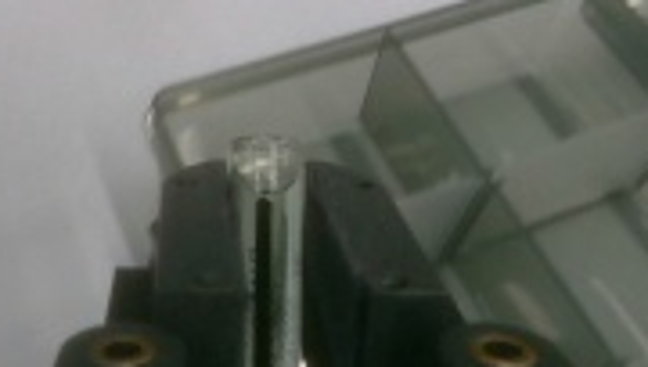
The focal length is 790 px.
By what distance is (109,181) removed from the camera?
0.703ft

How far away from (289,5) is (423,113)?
0.08 metres

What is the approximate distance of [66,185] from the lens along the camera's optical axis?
8.32 inches

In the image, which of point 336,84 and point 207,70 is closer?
point 336,84

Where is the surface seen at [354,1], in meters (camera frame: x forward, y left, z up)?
(0.266, -0.009, 0.061)

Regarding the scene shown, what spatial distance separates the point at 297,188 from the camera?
0.304ft

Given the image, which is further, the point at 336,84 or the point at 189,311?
the point at 336,84

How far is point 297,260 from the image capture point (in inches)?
3.60

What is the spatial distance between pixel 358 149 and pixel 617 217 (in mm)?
74

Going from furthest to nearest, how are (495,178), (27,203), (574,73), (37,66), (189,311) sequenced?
(574,73) > (37,66) > (27,203) > (495,178) > (189,311)

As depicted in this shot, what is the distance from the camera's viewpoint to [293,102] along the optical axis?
20.4cm

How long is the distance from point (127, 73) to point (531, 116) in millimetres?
122

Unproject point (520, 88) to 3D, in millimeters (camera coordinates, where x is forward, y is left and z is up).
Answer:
(252, -58, 29)

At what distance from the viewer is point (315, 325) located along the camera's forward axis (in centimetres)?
8.7

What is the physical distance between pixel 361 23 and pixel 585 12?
6.7 centimetres

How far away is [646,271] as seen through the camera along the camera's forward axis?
8.89 inches

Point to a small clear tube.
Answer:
(261, 282)

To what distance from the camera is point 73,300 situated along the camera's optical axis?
7.63 inches
